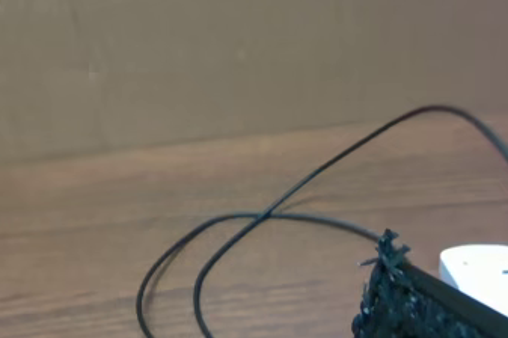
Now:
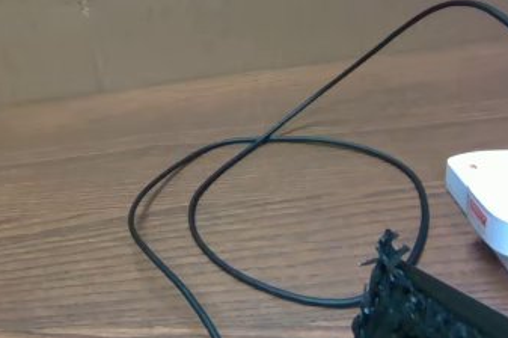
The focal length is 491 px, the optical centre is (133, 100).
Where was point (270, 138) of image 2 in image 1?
[271, 213]
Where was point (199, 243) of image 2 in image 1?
[204, 331]
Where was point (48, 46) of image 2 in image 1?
[55, 107]
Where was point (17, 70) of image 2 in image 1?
[24, 129]
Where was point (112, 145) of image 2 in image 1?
[118, 214]
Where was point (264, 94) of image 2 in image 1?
[265, 162]
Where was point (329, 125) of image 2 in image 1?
[328, 202]
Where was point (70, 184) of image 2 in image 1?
[78, 257]
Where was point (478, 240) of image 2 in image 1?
out of view
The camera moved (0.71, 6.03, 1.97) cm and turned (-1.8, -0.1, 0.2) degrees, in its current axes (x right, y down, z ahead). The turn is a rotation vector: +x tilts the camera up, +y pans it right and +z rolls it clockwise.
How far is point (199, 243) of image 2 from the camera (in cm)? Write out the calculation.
Match in image 1: (204, 331)
Lens distortion: small
Without the rotation = (204, 331) rotated by (1.8, 0.1, -0.2) degrees = (205, 312)
Parallax in y = 312 - 243 = 69 px
Pixels from centre = 312 - 100 = 212 px
Depth = (focal length · move down - pixels from centre · move ahead) / parallax = (491 · 6.03 - 212 · 1.97) / 69 = (2960.73 - 417.64) / 69 = 2543.09 / 69 = 36.9 cm
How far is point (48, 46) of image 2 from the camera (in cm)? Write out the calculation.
Match in image 1: (55, 107)
Lens distortion: small
Without the rotation = (55, 107) rotated by (1.8, 0.1, -0.2) degrees = (56, 92)
Parallax in y = 92 - 46 = 46 px
Pixels from centre = 92 - 100 = -8 px
Depth = (focal length · move down - pixels from centre · move ahead) / parallax = (491 · 6.03 - (-8) · 1.97) / 46 = (2960.73 - (-15.76)) / 46 = 2976.49 / 46 = 64.7 cm
